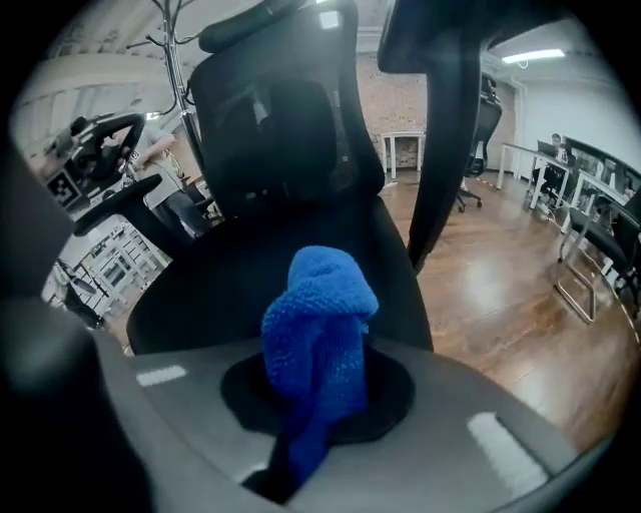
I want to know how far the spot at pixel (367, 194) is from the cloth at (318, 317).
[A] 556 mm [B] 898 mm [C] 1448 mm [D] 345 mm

D

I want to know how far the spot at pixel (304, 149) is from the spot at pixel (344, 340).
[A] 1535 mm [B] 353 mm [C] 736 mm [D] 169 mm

B

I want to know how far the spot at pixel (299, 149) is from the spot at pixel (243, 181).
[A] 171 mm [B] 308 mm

A

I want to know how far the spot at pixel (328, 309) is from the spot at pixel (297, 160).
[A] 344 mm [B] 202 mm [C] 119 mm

A

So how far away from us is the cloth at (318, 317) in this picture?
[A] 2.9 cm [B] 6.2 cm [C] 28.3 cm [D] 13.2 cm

B

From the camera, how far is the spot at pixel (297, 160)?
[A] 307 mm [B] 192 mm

A

